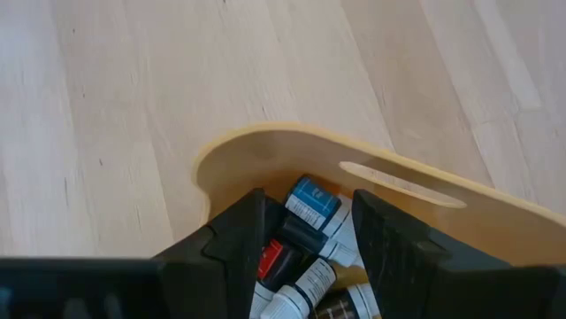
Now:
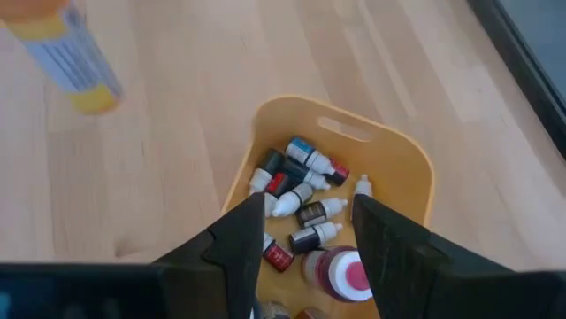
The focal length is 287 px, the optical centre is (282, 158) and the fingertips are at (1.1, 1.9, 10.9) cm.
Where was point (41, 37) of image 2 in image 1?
out of view
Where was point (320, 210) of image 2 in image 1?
[348, 315]
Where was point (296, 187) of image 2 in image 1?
[305, 274]
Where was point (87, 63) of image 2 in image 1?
out of view
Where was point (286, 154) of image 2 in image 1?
[288, 209]
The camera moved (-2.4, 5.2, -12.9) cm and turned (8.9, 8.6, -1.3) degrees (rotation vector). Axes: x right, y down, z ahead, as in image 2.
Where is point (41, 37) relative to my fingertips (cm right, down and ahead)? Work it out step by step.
In image 1: out of view, so can't triangulate
Depth: about 15.6 cm
Right of the camera: about -13.3 cm
Down from the camera: about -6.7 cm
Offset = (right, down, depth) - fingertips = (-13.3, -6.7, 15.6) - (1.1, 1.9, 10.9) = (-14.4, -8.6, 4.7) cm
If I closed now, would that point be between the fingertips? no
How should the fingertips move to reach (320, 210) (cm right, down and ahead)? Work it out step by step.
In image 1: (348, 315)
Lens distortion: small
Without the rotation = (348, 315) rotated by (-8.9, -8.6, 1.3) degrees = (304, 375)
Parallax in y = 375 - 210 = 165 px
Pixels from centre = 375 - 158 = 217 px
Depth = (focal length * move down - pixels from centre * move ahead) / parallax = (287 * 5.2 - 217 * (-12.9)) / 165 = (1492.4 - (-2799.3)) / 165 = 4291.7 / 165 = 26.0 cm
Right of the camera = (x - centre x) * depth / focal length = (320 - 282) * 26.0 / 287 = 3.4 cm
Down from the camera = (y - centre y) * depth / focal length = (210 - 158) * 26.0 / 287 = 4.7 cm
Offset = (right, down, depth) - fingertips = (3.4, 4.7, 26.0) - (1.1, 1.9, 10.9) = (2.3, 2.8, 15.1) cm
If I closed now, would that point be between the fingertips? no
